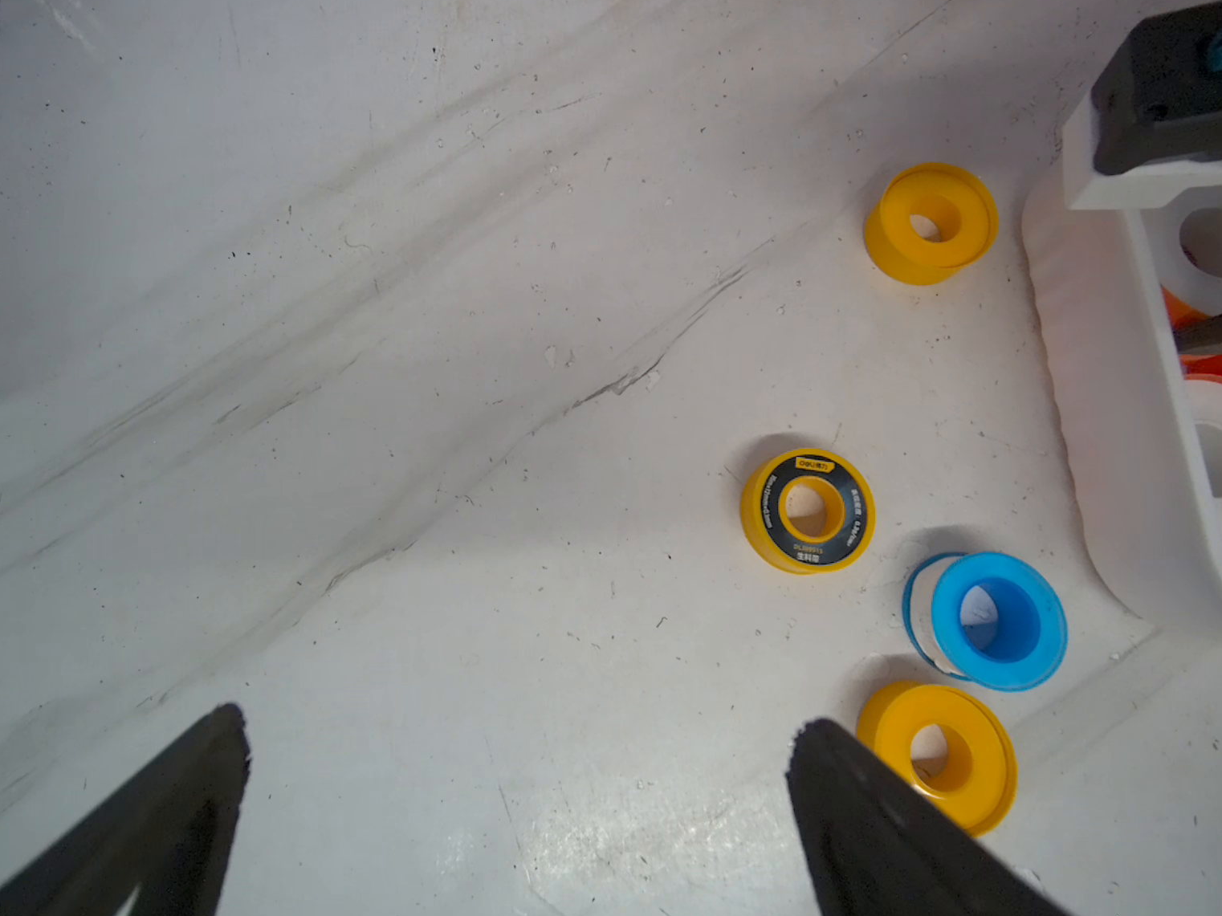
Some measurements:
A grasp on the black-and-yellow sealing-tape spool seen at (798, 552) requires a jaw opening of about 2 inches.
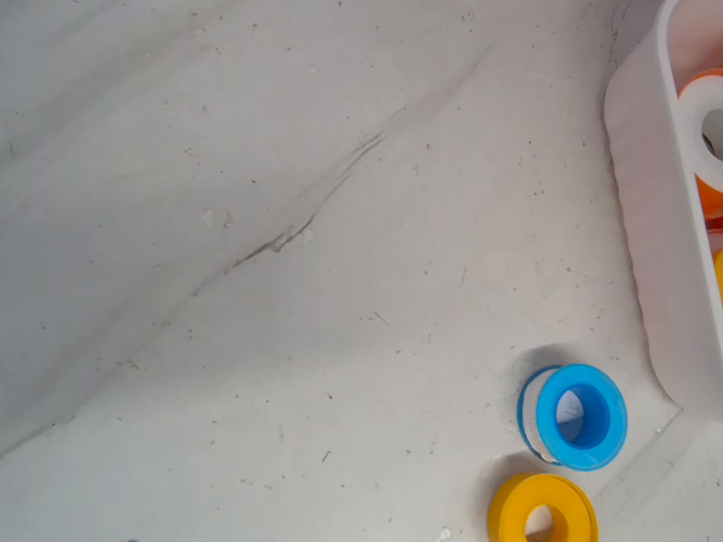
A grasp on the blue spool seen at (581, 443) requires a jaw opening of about 2 inches.
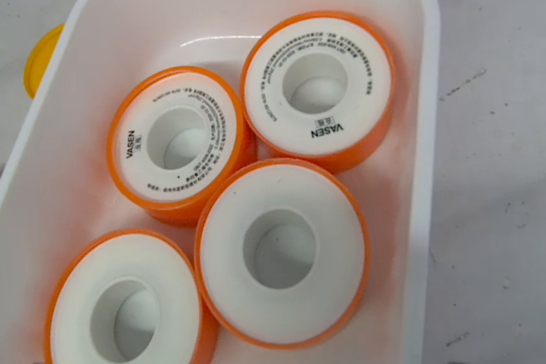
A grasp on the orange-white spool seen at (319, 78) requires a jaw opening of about 3 inches.
